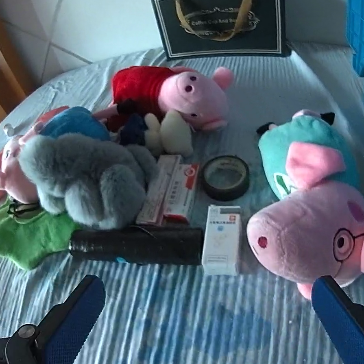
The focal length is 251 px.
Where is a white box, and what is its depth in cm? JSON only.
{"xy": [222, 240], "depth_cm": 21.8}
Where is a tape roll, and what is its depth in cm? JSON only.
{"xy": [225, 177], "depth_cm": 27.9}
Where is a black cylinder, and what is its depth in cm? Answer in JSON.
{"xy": [137, 246], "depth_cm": 23.2}
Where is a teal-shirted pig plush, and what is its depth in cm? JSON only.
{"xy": [316, 219], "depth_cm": 15.4}
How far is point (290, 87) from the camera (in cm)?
38.0
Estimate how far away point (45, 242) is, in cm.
26.8
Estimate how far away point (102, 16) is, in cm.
51.5
